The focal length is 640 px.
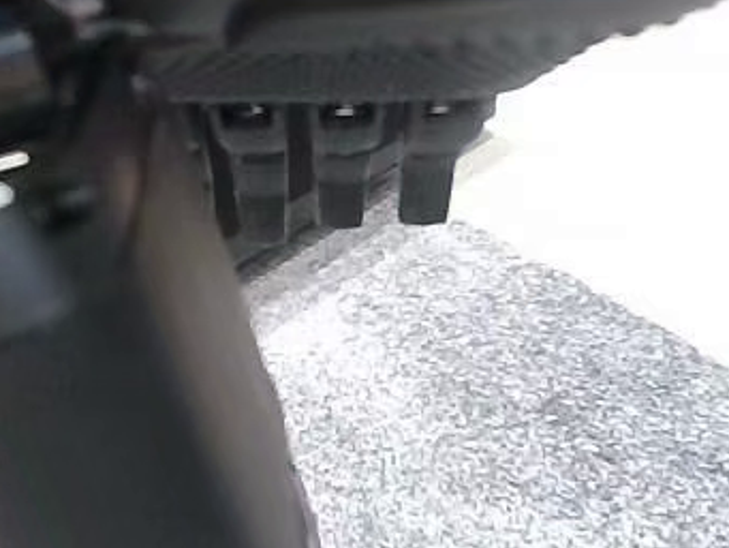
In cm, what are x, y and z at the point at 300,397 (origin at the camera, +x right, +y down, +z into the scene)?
(-5.3, 9.9, 51.8)

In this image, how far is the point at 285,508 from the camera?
0.09m

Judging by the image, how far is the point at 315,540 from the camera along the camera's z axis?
0.10m

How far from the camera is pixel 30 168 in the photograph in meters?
0.05

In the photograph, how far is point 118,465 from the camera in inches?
2.65

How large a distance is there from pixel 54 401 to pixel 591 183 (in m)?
0.67

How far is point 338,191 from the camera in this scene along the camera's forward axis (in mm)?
120

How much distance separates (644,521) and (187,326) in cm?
45.0

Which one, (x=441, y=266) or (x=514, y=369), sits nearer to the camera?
(x=514, y=369)

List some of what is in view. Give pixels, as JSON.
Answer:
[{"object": "carpet", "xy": [625, 538]}]

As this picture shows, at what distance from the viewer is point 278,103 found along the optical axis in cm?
8.1

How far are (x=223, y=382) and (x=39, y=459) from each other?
0.072 feet

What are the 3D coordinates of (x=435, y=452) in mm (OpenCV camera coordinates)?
(49, 130, 478)

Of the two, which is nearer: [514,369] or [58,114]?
[58,114]

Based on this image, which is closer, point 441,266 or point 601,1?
point 601,1

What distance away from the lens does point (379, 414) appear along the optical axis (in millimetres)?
504

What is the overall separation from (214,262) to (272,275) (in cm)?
55.1

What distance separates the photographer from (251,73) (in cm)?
6.7
